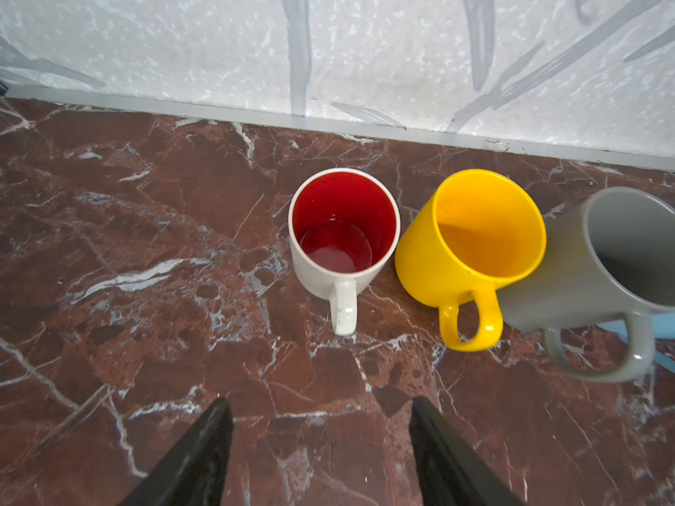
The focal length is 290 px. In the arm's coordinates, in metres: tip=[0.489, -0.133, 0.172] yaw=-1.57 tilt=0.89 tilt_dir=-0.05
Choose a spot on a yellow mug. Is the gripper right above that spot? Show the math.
Yellow mug: at (495, 238)
Spot straight below the gripper: (306, 399)
Gap right in the picture ≈ 0.154 m
Gap up in the picture ≈ 0.114 m
Picture right, in the arm's axes = (cos(yaw), sin(yaw)) = (cos(-1.57), sin(-1.57)) = (0.001, -1.000)
Picture up, in the arm's axes = (-sin(yaw), cos(yaw)) = (1.000, 0.001)
Move = gap right * picture right + gap up * picture up = 0.154 * (0.001, -1.000) + 0.114 * (1.000, 0.001) = (0.114, -0.154) m
New position = tip + move = (0.489, -0.133) + (0.114, -0.154) = (0.603, -0.287) m
Length of the move = sqrt(0.114^2 + (-0.154)^2) = 0.192 m
Lined up (within 0.02 m)? 0.192 >= 0.02, so no
